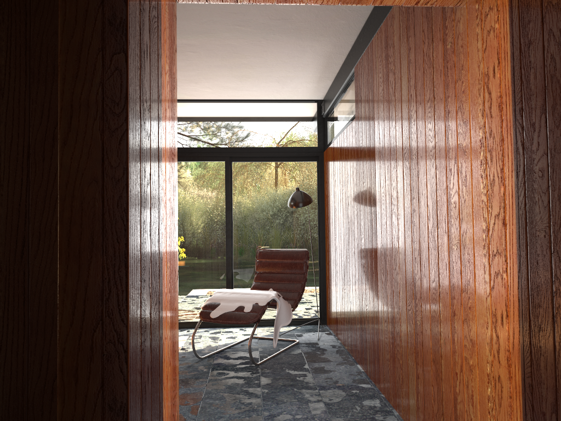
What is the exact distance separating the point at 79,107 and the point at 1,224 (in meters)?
0.79

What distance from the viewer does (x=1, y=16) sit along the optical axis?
5.44ft

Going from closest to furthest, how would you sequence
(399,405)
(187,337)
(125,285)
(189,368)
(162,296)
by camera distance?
(125,285) < (162,296) < (399,405) < (189,368) < (187,337)

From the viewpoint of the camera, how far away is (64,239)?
3.49 ft

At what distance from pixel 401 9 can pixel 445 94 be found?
844 mm

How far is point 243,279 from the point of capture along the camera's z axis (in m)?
5.53

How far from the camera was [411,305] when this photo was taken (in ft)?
8.47

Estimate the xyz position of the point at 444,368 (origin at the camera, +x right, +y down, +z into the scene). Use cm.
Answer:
(72, 70, 214)

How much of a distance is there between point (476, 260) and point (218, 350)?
3008 mm

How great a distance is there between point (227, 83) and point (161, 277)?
3784 millimetres

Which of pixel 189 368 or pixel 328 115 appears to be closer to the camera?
pixel 189 368

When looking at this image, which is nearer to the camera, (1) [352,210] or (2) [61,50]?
(2) [61,50]

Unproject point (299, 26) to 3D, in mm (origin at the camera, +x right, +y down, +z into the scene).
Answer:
(139, -1356, 3585)

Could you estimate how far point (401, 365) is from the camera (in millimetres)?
2768

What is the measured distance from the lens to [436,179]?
2.20 meters

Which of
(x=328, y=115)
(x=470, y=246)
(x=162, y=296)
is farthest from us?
(x=328, y=115)

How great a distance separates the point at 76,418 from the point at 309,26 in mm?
3183

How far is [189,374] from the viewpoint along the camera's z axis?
3.68 m

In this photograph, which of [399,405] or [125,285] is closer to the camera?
[125,285]

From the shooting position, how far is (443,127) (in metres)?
2.12

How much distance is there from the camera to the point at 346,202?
4292mm

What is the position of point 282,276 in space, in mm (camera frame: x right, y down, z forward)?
(25, 662, 4913)

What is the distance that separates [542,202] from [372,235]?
1984 mm
